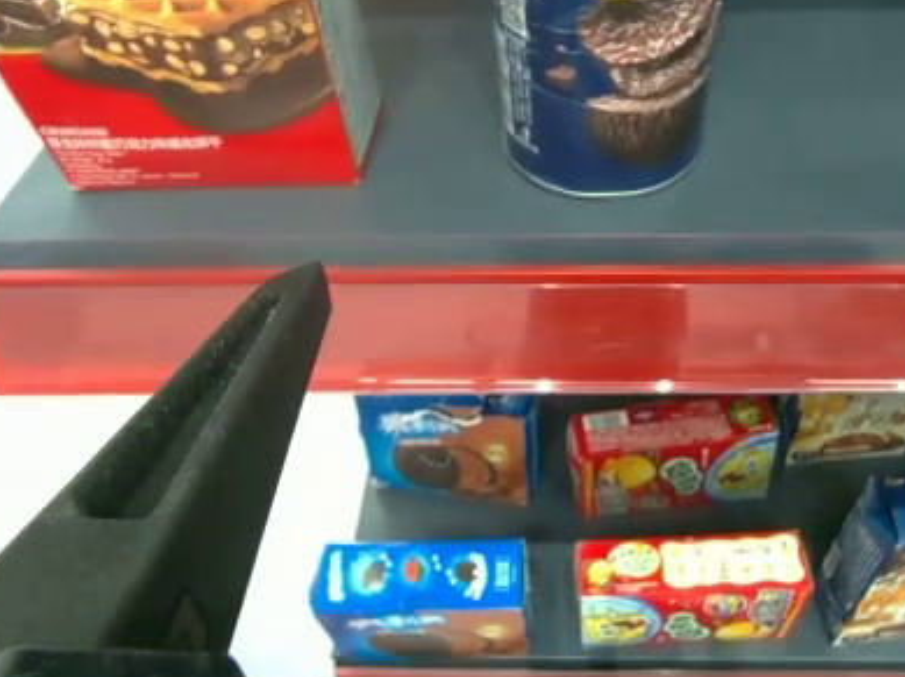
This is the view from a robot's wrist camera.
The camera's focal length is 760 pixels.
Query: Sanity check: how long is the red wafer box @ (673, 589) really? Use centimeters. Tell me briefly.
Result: The span of the red wafer box @ (673, 589) along its longest direction is 14.3 centimeters.
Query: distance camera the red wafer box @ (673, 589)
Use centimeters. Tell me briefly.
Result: The red wafer box @ (673, 589) lies at roughly 47.1 centimeters from the camera.
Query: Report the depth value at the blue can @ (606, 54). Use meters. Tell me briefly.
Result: The blue can @ (606, 54) sits 0.200 meters from the camera.
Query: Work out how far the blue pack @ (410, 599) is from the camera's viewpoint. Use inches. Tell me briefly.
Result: The depth of the blue pack @ (410, 599) is 18.4 inches.
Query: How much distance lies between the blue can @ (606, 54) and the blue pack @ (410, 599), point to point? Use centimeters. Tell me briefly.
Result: The estimated distance from the blue pack @ (410, 599) to the blue can @ (606, 54) is 37.1 centimeters.
